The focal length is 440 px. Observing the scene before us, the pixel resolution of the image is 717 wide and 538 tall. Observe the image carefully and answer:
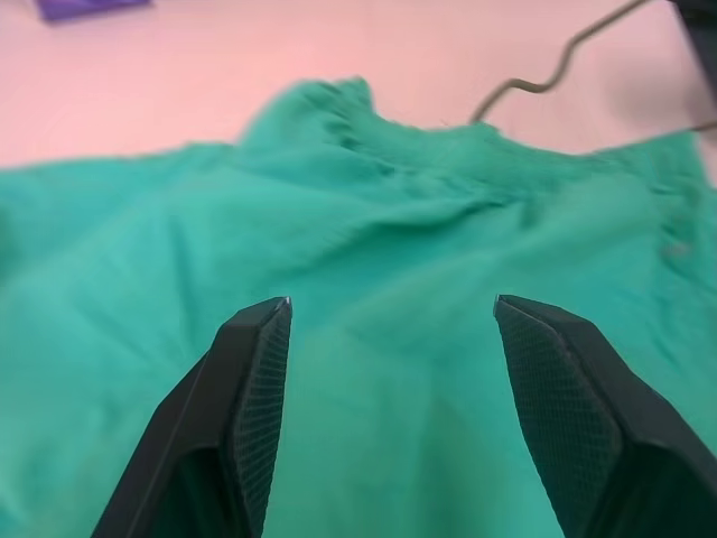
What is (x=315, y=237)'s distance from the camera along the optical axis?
0.648ft

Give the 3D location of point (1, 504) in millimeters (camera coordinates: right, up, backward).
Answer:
(-108, -71, -132)

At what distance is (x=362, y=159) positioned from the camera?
247mm

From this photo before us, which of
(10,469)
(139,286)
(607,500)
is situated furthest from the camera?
(139,286)

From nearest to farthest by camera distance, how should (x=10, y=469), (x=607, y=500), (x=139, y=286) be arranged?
1. (x=607, y=500)
2. (x=10, y=469)
3. (x=139, y=286)

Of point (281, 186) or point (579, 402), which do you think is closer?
point (579, 402)

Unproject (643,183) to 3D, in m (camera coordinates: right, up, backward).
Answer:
(0.160, 0.050, -0.247)

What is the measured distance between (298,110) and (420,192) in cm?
9.1

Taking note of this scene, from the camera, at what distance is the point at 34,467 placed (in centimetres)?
14.1

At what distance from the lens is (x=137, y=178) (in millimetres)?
249

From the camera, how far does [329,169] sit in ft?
0.79

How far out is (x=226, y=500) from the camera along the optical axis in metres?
0.06

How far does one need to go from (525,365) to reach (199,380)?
0.200 ft

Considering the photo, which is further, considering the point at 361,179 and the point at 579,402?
the point at 361,179

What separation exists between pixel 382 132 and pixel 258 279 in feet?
0.47

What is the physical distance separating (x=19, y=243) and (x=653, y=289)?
303 mm

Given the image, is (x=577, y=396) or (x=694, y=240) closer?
(x=577, y=396)

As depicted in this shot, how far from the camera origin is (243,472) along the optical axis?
0.212ft

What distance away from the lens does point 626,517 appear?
0.203 ft

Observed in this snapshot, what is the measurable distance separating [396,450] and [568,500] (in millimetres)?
71

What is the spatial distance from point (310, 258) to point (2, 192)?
0.621 ft

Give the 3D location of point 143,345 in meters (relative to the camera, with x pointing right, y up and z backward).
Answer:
(-0.086, -0.030, -0.176)

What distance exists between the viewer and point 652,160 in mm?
264
